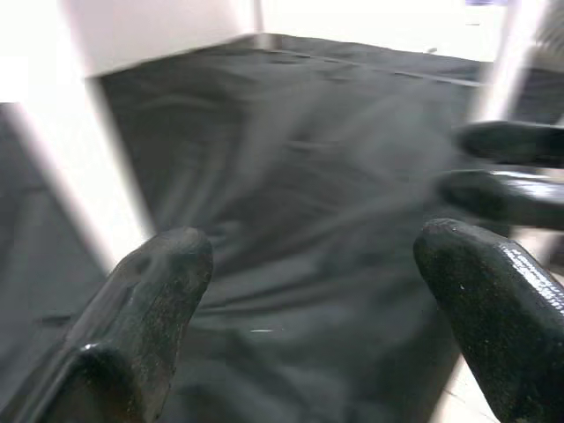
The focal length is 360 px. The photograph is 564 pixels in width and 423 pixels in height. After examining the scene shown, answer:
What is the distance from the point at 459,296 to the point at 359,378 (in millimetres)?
122

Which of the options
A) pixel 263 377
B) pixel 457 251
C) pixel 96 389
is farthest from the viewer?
pixel 263 377

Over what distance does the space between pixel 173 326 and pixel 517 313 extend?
6.5 cm

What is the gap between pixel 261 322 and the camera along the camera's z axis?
19.5cm

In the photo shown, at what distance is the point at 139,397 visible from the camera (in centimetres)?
6.2

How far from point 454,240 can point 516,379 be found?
3.0 centimetres

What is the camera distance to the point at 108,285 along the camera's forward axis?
66 millimetres

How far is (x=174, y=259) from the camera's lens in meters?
0.08

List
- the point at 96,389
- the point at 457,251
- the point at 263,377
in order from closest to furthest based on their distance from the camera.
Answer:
the point at 96,389, the point at 457,251, the point at 263,377

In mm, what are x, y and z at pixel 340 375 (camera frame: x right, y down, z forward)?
(27, 84, 180)

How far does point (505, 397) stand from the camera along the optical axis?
0.07m

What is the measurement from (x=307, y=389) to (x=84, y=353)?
0.467 feet

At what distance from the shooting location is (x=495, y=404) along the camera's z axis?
6.9 cm

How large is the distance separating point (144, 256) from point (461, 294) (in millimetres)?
69

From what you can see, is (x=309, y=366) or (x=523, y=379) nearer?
(x=523, y=379)

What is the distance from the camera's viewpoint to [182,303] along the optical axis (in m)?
0.08

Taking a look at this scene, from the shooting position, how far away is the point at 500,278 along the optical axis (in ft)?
0.22

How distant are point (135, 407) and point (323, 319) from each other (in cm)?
14.8

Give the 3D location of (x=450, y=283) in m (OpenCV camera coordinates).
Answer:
(0.038, 0.017, 0.082)

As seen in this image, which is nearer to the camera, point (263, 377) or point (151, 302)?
point (151, 302)

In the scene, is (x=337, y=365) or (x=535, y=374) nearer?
(x=535, y=374)

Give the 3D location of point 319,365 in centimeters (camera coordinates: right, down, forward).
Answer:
(1.7, 7.9, 18.2)

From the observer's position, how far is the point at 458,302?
79mm
